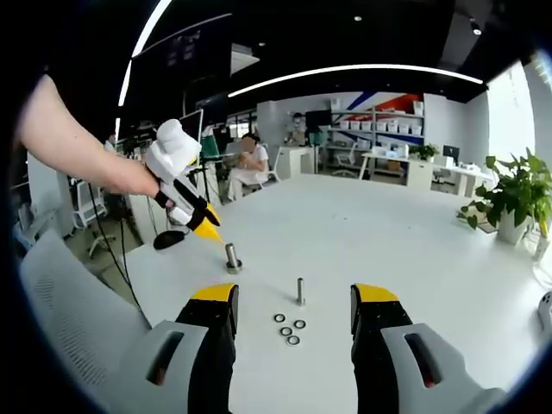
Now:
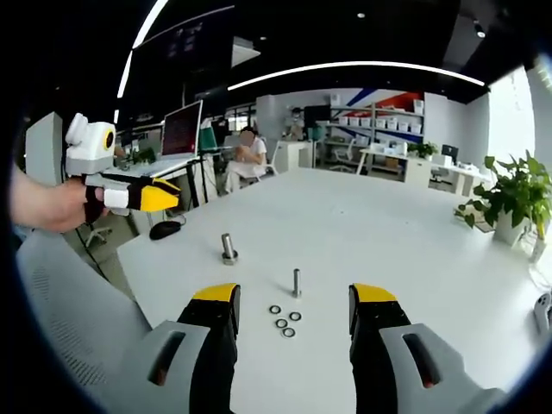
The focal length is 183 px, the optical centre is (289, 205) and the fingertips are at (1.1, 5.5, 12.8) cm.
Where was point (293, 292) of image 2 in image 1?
[297, 300]
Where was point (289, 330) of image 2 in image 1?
[294, 338]
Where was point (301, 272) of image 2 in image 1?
[305, 281]
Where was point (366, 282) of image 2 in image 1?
[368, 283]
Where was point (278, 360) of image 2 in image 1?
[282, 367]
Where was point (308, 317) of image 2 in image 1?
[312, 325]
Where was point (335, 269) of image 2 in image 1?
[338, 276]
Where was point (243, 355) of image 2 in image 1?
[248, 362]
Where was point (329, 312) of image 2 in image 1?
[332, 319]
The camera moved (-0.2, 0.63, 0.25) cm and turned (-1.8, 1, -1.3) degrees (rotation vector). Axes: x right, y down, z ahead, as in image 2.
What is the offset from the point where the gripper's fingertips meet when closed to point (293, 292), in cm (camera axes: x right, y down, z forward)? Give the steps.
In image 1: (297, 300)
Lens distortion: small
Corrected for the turn = (297, 300) rotated by (1.8, -1, 1.3) degrees = (292, 293)
Parallax in x = 292 − 293 = -1 px, too small to triangulate
Depth ≈ 29.4 cm
Right of the camera ≈ 0.6 cm
Down from the camera ≈ 15.4 cm
Offset = (right, down, depth) − fingertips = (0.6, 15.4, 29.4) − (1.1, 5.5, 12.8) = (-0.5, 9.9, 16.6) cm
Between the fingers? no
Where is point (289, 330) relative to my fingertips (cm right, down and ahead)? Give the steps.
In image 1: (294, 338)
Lens distortion: too large to triangulate
Depth ≈ 22.5 cm
Right of the camera ≈ -0.1 cm
Down from the camera ≈ 18.6 cm
Offset = (right, down, depth) − fingertips = (-0.1, 18.6, 22.5) − (1.1, 5.5, 12.8) = (-1.2, 13.1, 9.7) cm
Between the fingers? no
